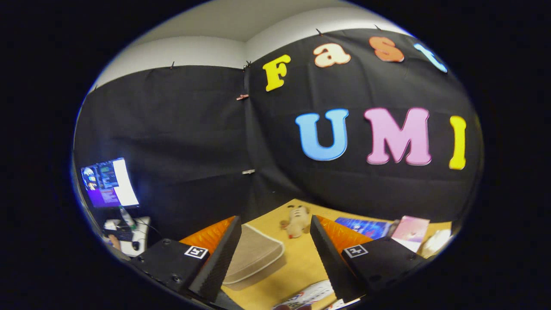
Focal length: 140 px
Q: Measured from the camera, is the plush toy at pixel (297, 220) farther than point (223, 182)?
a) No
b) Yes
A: a
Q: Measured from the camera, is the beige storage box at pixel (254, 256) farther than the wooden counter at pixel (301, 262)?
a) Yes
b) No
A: b
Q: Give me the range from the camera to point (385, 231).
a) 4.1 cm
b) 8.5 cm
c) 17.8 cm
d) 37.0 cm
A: d
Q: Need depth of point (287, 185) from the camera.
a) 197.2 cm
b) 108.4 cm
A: b
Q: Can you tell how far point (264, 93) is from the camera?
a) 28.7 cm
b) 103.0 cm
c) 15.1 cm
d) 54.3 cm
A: b
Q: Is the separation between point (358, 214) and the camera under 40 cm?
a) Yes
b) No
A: b
